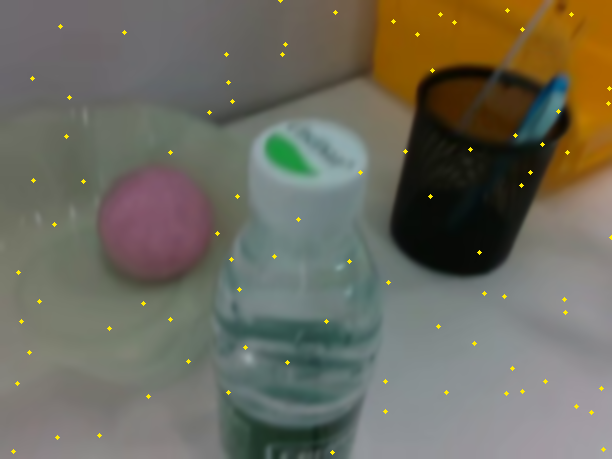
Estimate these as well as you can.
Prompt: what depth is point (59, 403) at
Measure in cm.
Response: 29

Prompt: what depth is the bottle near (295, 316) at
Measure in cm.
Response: 18

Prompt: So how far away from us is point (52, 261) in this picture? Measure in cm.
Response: 35

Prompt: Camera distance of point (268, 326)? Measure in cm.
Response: 18

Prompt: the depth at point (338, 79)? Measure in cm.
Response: 54

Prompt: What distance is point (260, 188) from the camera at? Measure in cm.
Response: 16

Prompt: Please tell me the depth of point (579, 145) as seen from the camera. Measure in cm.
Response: 40

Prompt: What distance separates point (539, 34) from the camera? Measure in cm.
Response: 38

